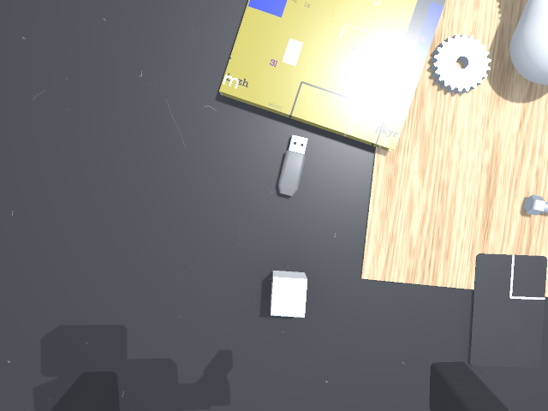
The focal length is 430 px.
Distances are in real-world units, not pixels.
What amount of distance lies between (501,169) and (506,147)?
16 millimetres

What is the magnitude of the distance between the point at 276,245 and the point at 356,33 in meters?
0.16

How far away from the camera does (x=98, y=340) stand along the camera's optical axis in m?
0.32

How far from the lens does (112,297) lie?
1.056ft

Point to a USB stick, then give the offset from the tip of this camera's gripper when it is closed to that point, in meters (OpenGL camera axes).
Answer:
(293,165), offset (0.014, 0.074, -0.207)

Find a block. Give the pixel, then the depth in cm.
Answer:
(288, 294), 29.7 cm

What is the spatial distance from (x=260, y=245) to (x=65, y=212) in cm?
14.7

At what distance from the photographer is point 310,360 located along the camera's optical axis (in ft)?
1.07

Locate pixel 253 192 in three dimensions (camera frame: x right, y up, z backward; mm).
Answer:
(-15, 10, -320)

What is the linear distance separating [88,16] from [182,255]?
0.19m

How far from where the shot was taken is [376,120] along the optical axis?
305mm

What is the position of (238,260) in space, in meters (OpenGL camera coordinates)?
(-0.027, -0.042, -0.322)

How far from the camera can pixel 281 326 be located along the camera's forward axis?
325 mm

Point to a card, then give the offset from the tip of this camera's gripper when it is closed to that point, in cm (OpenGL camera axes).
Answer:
(508, 311), offset (17.7, -3.5, -22.0)

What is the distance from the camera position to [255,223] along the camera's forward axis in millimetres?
321

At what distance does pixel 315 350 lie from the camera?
1.069 feet

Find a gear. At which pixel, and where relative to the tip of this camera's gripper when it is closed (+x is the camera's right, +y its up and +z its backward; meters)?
(467, 56), offset (0.140, 0.152, -0.205)

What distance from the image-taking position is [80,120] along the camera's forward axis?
1.037ft

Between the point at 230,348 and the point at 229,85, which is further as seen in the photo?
the point at 230,348
